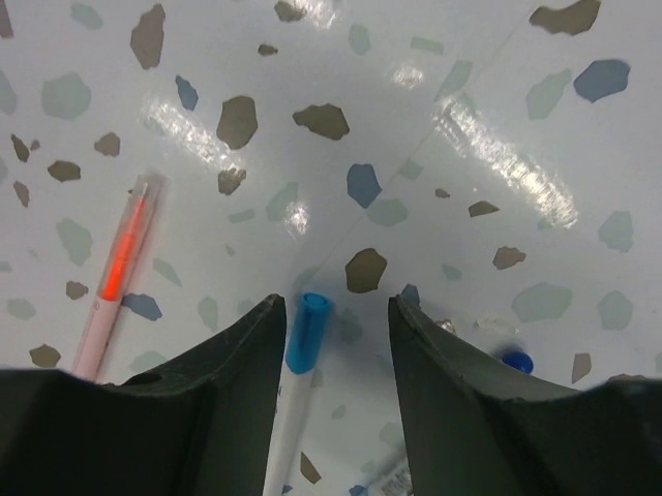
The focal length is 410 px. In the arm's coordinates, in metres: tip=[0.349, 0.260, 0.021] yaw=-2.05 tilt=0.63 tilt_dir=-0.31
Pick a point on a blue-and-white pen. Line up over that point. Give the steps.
Blue-and-white pen: pixel (306, 335)
Where the gripper would land: (338, 293)
Gap right in the image ≈ -0.012 m
Gap up in the image ≈ -0.016 m
Image right, in the arm's axes = (cos(yaw), sin(yaw)) = (cos(-2.05), sin(-2.05)) = (-0.461, -0.887)
Image up, in the arm's axes = (-sin(yaw), cos(yaw)) = (0.887, -0.461)
Move = gap right × image right + gap up × image up = -0.012 × (-0.461, -0.887) + (-0.016) × (0.887, -0.461) = (-0.009, 0.018) m
Goal = tip + move = (0.349, 0.260) + (-0.009, 0.018) = (0.340, 0.278) m
Distance to move = √((-0.009)² + 0.018²) = 0.02012 m
Lined up before moving (within 0.02 m)? 0.02012 ≥ 0.02, so no
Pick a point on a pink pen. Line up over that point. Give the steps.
Pink pen: pixel (139, 211)
Where the gripper would land: (338, 293)
Gap right in the image ≈ -0.078 m
Gap up in the image ≈ 0.031 m
Image right, in the arm's axes = (cos(yaw), sin(yaw)) = (cos(-2.05), sin(-2.05)) = (-0.461, -0.887)
Image up, in the arm's axes = (-sin(yaw), cos(yaw)) = (0.887, -0.461)
Move = gap right × image right + gap up × image up = -0.078 × (-0.461, -0.887) + 0.031 × (0.887, -0.461) = (0.063, 0.055) m
Goal = tip + move = (0.349, 0.260) + (0.063, 0.055) = (0.412, 0.315) m
Distance to move = √(0.063² + 0.055²) = 0.084 m
Lined up before moving (within 0.02 m)? 0.084 ≥ 0.02, so no
